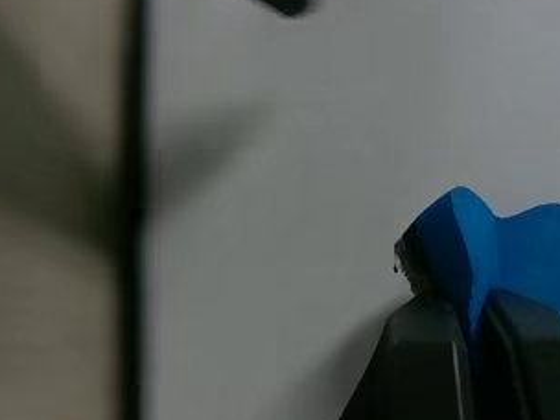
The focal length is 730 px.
The 3D distance between the surface at 185,209 and the surface at 428,137 comes to 5 cm.
Depth-wise, of the surface at 129,24 and the surface at 535,338, the nearer is the surface at 535,338.
Measured from the camera, the surface at 185,209 is 13 cm away.
Measured in 3D, the distance from the surface at 174,153 to the surface at 352,179 is 4 cm.
